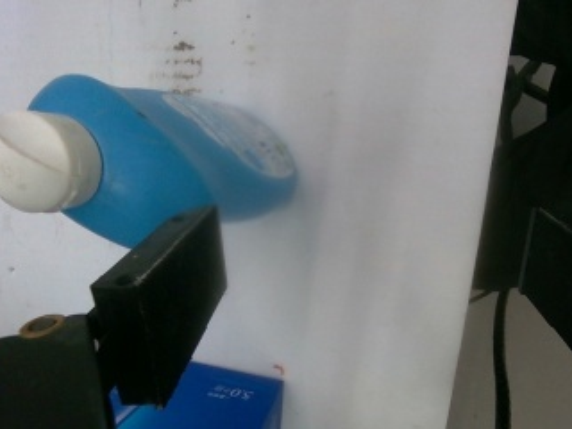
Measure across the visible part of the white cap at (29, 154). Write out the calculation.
Real size ≈ 3.1 cm
Edge pixels: (29, 111), (29, 211)
Size in the image = 211 − 111 = 100 px
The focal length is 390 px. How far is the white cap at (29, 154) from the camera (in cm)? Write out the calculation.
Distance from the camera = focal length × real size ÷ size in the image = 390 × 3.1 ÷ 100 = 12.1 cm
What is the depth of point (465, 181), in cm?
28.3
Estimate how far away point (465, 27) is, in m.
0.27
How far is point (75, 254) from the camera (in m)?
0.35
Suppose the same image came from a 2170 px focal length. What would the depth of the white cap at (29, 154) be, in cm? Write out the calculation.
Distance from the camera = focal length × real size ÷ size in the image = 2170 × 3.1 ÷ 100 = 67.3 cm
